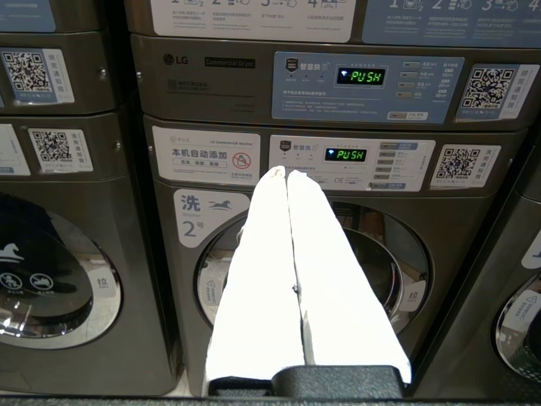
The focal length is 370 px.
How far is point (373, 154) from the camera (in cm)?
63.5
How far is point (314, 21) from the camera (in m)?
0.52
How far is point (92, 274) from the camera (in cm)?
87.1
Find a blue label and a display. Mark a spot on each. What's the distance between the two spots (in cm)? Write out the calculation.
Blue label: at (425, 23), depth ≈ 51.2 cm
Display: at (350, 76), depth ≈ 55.8 cm
Gap in the image plane ≈ 11.0 cm
Depth gap = 55.8 - 51.2 = 4.6 cm
Distance = sqrt(gap in the image plane^2 + depth gap^2) = sqrt(11.0^2 + 4.6^2) = 11.9 cm
